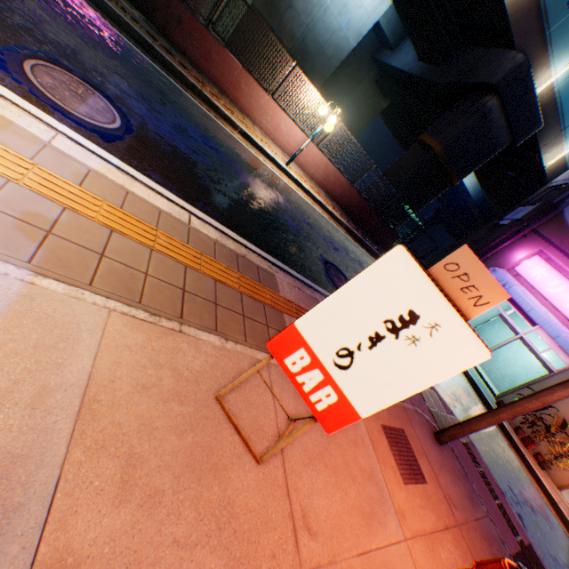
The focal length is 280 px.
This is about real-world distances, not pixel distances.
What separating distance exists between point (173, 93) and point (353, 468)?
7914 millimetres

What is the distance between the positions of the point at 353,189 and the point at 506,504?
1141 cm

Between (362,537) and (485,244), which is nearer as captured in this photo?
(362,537)

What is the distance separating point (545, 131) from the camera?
15188mm

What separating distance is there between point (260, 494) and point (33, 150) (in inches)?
125

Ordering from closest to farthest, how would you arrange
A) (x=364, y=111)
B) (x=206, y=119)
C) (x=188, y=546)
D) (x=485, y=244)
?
(x=188, y=546) → (x=206, y=119) → (x=485, y=244) → (x=364, y=111)

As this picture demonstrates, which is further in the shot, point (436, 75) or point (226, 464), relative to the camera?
point (436, 75)

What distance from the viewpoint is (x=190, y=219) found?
11.2ft

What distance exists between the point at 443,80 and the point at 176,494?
1940cm

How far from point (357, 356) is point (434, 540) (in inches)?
110

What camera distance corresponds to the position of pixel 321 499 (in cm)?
229

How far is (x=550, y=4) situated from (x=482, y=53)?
97.0 inches

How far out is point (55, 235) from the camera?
2008 millimetres

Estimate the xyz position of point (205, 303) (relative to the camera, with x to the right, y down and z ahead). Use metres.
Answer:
(-0.75, 0.18, 2.70)

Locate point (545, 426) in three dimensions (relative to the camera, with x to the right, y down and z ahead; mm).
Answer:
(9394, 5105, 10242)

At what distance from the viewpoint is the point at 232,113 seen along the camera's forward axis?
8844 mm

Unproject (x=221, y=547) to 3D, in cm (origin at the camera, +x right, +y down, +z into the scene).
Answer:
(-35, 147, 159)

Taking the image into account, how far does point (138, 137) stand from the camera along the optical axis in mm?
4133

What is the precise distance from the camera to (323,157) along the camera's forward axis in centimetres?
1165

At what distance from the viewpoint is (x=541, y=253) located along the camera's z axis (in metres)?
13.1

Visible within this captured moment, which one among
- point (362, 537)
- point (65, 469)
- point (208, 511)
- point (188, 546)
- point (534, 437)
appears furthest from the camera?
point (534, 437)

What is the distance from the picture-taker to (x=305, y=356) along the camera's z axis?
6.63ft
